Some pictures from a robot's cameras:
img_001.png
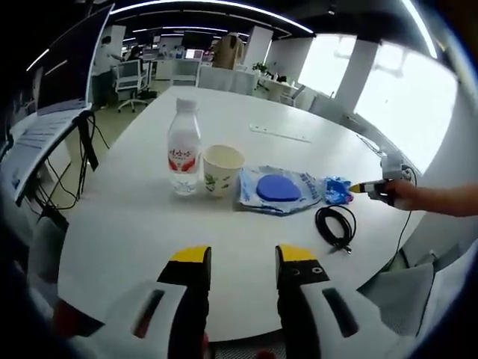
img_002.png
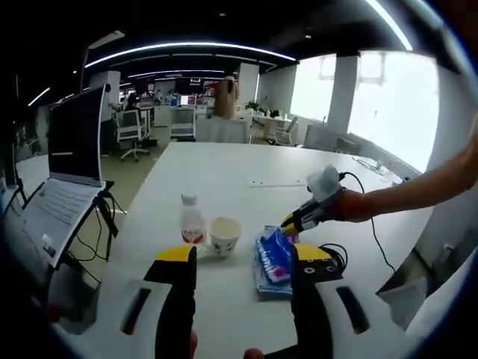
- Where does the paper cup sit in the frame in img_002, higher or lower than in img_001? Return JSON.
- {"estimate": "lower"}
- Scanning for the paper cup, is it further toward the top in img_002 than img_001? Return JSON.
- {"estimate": "no"}
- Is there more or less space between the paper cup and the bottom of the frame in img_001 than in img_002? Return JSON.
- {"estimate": "more"}
